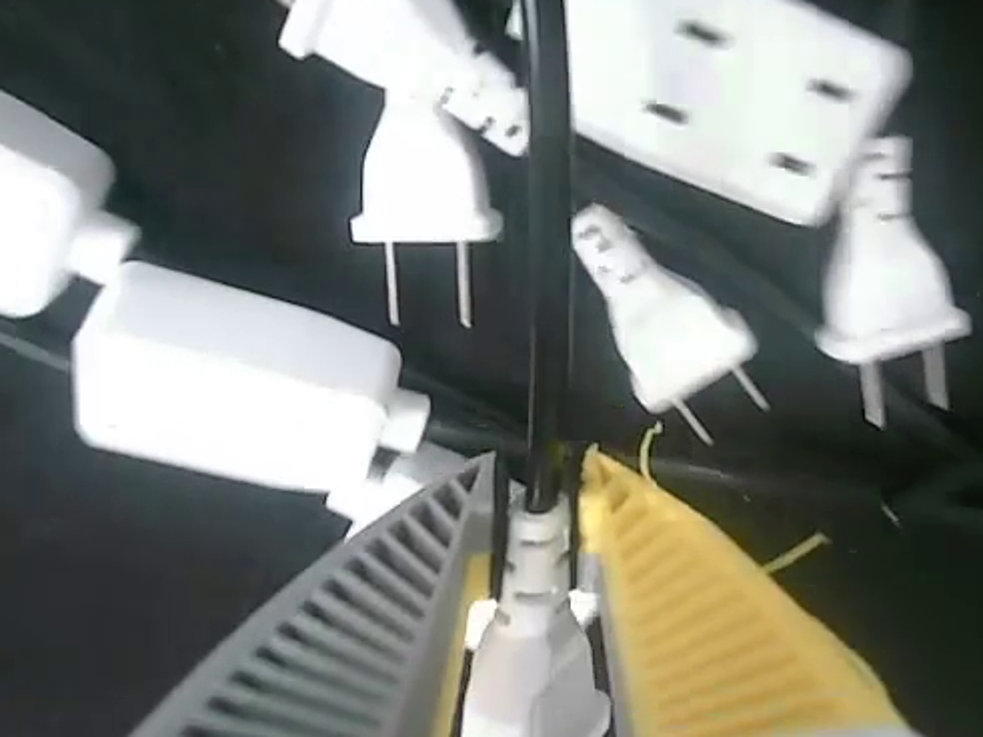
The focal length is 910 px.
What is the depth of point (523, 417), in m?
0.184
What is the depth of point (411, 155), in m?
0.149
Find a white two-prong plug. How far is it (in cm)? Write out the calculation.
Position in the image: (889, 301)
Edge pixels: (825, 302), (942, 262)
Apparent size = sqrt((942 - 825)^2 + (302 - 262)^2) = 124 px
Real size ≈ 2.1 cm
Depth = focal length * real size / apparent size = 910 * 2.1 / 124 = 15.4 cm
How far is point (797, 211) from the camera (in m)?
0.149
